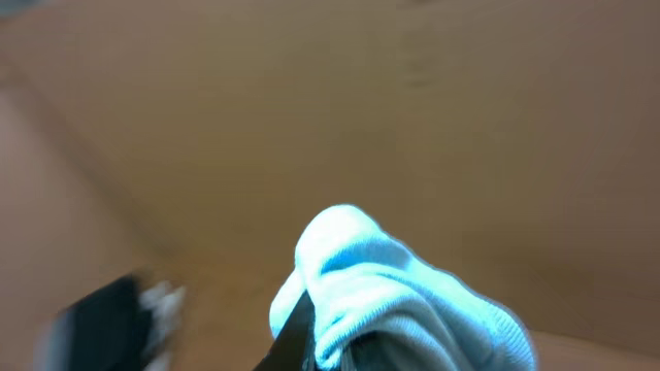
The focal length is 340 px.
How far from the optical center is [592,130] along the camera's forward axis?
1.281 ft

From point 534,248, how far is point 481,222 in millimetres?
92

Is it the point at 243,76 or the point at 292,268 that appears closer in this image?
the point at 243,76

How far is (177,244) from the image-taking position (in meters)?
1.062

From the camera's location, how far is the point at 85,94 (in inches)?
30.85

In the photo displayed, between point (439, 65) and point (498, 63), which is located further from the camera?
point (439, 65)

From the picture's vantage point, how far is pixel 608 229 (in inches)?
18.01

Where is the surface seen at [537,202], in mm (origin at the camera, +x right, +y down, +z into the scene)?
(302, 26, 476)

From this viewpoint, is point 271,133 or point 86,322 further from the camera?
point 86,322

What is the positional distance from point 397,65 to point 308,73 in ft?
0.446

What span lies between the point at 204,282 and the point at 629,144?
39.68 inches

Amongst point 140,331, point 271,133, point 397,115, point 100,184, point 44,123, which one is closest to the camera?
point 397,115

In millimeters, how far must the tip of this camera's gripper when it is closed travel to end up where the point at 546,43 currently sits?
401

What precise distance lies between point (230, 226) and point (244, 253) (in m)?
0.100

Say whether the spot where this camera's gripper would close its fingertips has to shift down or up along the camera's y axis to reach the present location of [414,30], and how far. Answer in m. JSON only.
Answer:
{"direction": "up", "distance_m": 0.222}

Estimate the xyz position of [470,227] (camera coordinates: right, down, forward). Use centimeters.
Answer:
(23.7, 7.1, 55.1)

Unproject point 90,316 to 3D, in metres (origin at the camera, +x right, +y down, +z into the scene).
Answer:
(-0.583, 0.327, 0.816)

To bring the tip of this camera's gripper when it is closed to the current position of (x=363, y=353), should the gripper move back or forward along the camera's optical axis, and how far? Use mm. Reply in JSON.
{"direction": "back", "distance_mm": 36}

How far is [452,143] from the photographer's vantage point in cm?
47.6

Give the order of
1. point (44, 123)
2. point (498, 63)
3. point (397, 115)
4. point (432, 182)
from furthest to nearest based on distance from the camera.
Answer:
point (44, 123) > point (432, 182) > point (397, 115) > point (498, 63)

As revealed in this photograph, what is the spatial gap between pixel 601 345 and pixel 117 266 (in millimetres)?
1257

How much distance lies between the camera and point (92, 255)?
39.72 inches

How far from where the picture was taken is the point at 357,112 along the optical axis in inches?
20.02

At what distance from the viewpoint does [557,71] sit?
0.370 meters

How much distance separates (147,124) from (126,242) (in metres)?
0.535

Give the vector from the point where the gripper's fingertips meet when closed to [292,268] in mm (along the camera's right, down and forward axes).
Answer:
(-89, 183, 769)

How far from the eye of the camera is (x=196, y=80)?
0.608 metres
